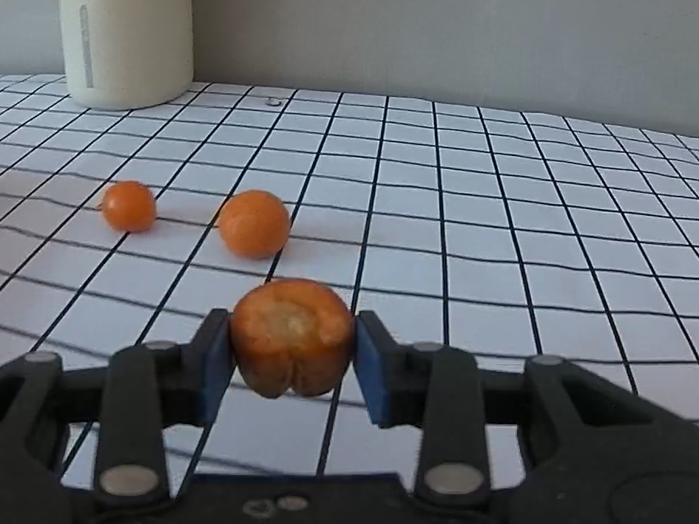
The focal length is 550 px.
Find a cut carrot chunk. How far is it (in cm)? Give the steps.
Pixel: (291, 345)
Endpoints: (291, 278), (291, 392)
Size in the image = 392 - 278 = 114 px
Actual size ~ 3.0 cm
Depth = focal length * actual size / size in the image = 550 * 3.0 / 114 = 14.5 cm
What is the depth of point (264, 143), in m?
0.455
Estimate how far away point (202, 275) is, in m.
0.298
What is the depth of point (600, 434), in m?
0.061
